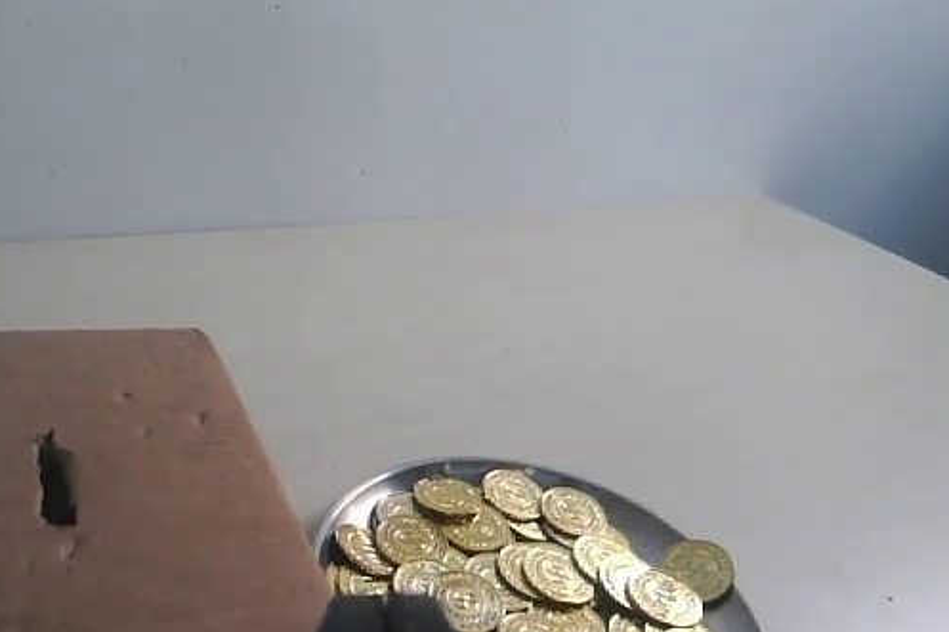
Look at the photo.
In the real world, how wide is the gold coin at (699, 564) (mm)? No need to be exact. Tell me briefly.
Close to 33 mm.
In this picture, how far from the camera is the gold coin at (699, 564) (mm)? No need to be exact. Tell me briefly.
About 453 mm.
